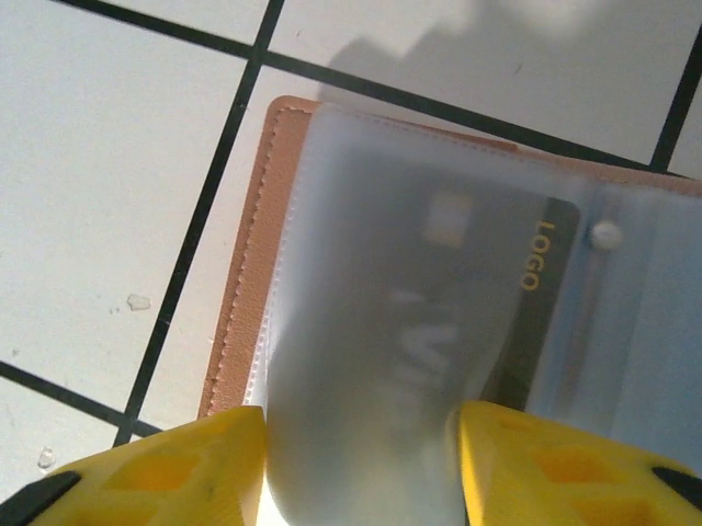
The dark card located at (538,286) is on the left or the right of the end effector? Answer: Right.
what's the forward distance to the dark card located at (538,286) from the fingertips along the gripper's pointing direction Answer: About 1.3 cm.
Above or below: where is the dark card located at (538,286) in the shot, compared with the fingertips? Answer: Above.
